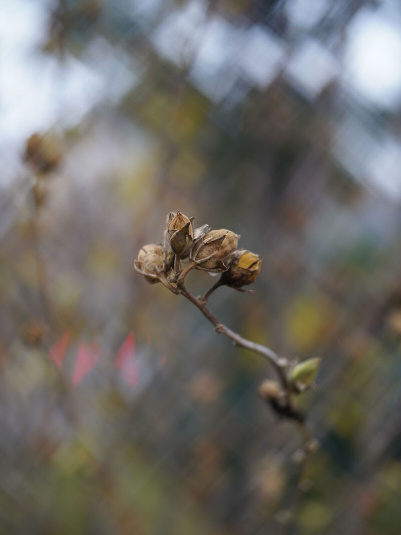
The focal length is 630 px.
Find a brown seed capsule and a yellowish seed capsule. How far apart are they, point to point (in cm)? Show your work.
Brown seed capsule: pixel (215, 250), depth ≈ 25.9 cm
Yellowish seed capsule: pixel (241, 268), depth ≈ 26.2 cm
Difference across the image ≈ 1.4 cm
Depth difference = 26.2 - 25.9 = 0.3 cm
Straight-line distance = sqrt(difference across the image^2 + depth difference^2) = sqrt(1.4^2 + 0.3^2) = 1.4 cm
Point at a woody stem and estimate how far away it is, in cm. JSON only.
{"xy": [239, 338], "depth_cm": 25.0}
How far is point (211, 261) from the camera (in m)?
0.259
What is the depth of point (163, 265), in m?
0.266
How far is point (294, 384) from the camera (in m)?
0.276
